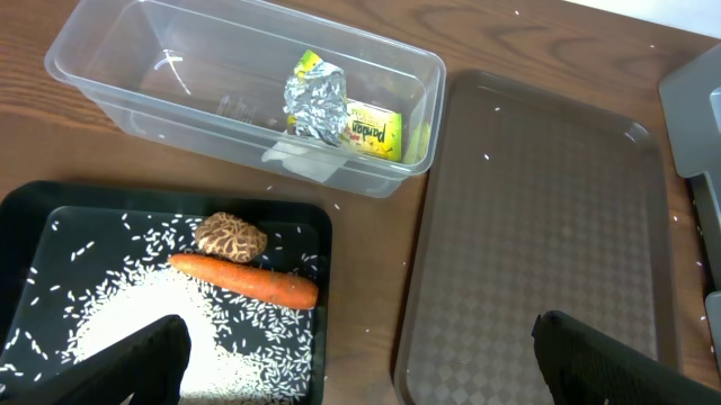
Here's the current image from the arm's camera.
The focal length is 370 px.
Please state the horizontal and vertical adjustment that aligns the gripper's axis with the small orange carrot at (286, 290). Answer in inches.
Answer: 2.6 in to the left / 5.5 in down
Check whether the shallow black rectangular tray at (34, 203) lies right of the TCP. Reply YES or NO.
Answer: NO
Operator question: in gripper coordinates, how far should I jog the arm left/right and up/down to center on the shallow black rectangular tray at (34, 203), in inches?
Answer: 11.4 in to the left / 2.7 in down
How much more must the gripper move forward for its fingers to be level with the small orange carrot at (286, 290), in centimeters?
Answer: 18.4 cm
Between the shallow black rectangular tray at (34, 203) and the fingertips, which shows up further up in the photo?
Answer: the shallow black rectangular tray at (34, 203)
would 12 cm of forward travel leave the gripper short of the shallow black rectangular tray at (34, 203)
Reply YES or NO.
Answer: YES
